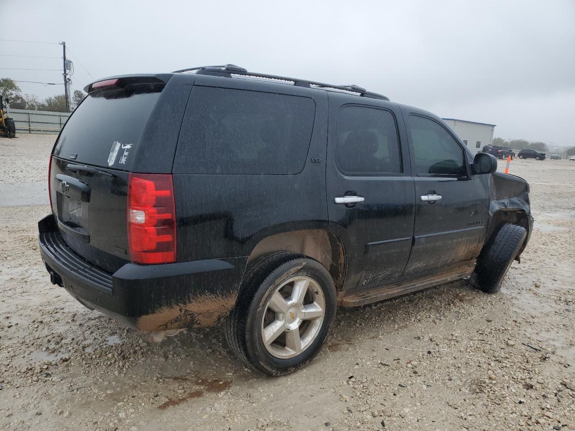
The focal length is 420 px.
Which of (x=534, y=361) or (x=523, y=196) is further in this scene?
(x=523, y=196)

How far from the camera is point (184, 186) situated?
219 cm

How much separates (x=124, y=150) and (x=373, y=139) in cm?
183

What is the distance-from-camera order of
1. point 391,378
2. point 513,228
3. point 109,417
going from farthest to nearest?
1. point 513,228
2. point 391,378
3. point 109,417

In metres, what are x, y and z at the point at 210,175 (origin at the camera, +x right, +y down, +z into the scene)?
(-0.42, -0.22, 2.29)

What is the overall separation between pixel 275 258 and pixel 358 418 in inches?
41.0

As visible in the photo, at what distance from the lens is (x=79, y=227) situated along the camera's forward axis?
2.58m

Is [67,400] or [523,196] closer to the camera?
[67,400]

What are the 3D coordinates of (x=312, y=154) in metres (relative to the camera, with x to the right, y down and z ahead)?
(0.16, -0.40, 2.75)

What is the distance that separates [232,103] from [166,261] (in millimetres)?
987

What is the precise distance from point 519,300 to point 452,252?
114cm

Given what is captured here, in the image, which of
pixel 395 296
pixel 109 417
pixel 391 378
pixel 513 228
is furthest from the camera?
pixel 513 228

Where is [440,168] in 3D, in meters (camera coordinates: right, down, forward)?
(1.35, -0.42, 3.69)

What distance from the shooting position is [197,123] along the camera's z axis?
229cm

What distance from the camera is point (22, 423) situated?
7.34 ft

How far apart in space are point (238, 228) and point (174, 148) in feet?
1.84

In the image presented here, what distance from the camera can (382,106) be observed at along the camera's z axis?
3.31 metres

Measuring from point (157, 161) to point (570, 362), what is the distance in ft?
10.5

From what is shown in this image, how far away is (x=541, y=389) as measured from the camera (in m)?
2.70

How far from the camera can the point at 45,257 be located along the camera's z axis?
9.30 feet

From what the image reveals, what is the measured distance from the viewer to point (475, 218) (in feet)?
12.9

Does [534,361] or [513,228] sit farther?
[513,228]

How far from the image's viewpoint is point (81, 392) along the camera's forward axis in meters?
2.51
